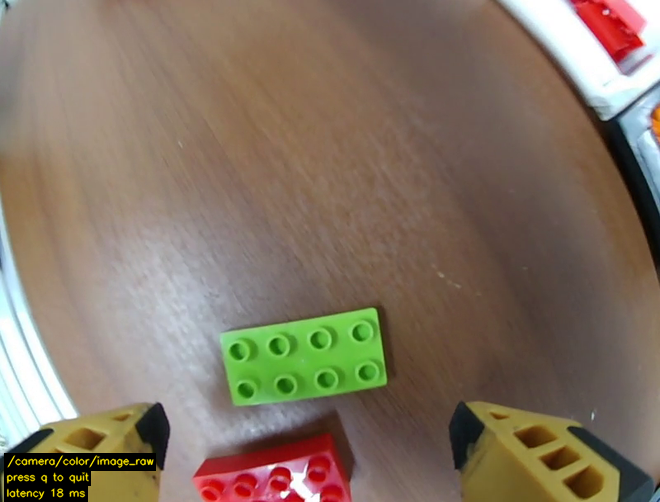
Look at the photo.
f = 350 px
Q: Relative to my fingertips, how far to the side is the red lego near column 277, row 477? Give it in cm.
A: Looks like 1.9 cm left.
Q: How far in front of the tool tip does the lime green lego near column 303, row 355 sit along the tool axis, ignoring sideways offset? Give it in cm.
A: Still 4.1 cm.
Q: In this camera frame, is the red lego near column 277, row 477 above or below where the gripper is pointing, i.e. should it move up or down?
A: Shift down.
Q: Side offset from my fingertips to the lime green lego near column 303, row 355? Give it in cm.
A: Should be 0.8 cm left.
